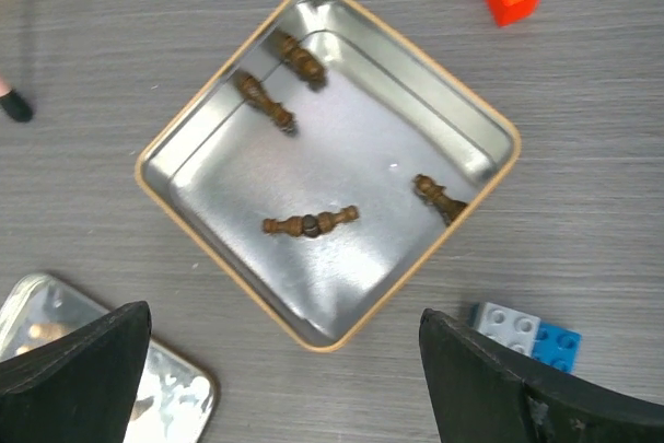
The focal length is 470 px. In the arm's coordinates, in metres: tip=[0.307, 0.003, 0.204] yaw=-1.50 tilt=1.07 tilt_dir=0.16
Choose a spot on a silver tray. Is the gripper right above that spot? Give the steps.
Silver tray: pixel (47, 309)
Going straight down, the gripper lands at: (330, 336)
Gap right in the image ≈ -0.224 m
Gap up in the image ≈ 0.022 m
Image right, in the arm's axes = (cos(yaw), sin(yaw)) = (cos(-1.50), sin(-1.50)) = (0.071, -0.997)
Image up, in the arm's axes = (-sin(yaw), cos(yaw)) = (0.997, 0.071)
Move = gap right × image right + gap up × image up = -0.224 × (0.071, -0.997) + 0.022 × (0.997, 0.071) = (0.006, 0.225) m
New position = tip + move = (0.307, 0.003) + (0.006, 0.225) = (0.313, 0.228) m
Distance to move = √(0.006² + 0.225²) = 0.225 m
Lined up (within 0.02 m)? 0.225 ≥ 0.02, so no
